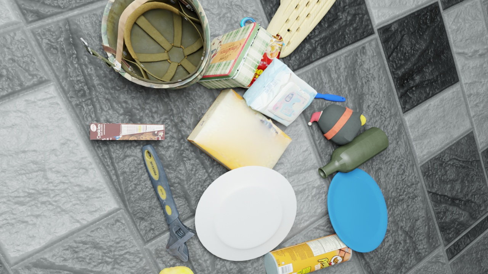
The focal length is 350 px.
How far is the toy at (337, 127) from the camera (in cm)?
89.1
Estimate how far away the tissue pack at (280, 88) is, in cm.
78.0
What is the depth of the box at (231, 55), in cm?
70.9
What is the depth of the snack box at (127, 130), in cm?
71.5
